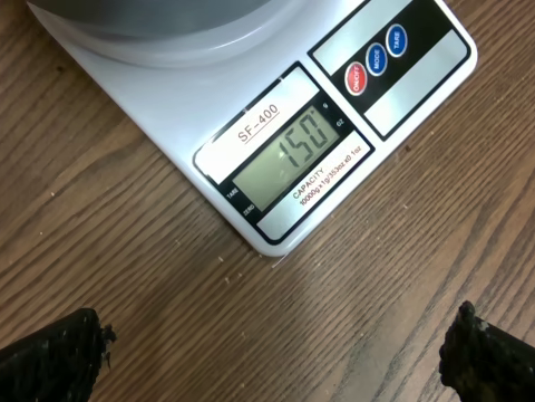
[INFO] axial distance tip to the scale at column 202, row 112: 9.2 centimeters
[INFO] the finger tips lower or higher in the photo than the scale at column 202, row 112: lower
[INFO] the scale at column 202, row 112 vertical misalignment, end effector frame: up by 3.7 centimeters
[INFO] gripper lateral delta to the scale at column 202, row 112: left by 3.5 centimeters
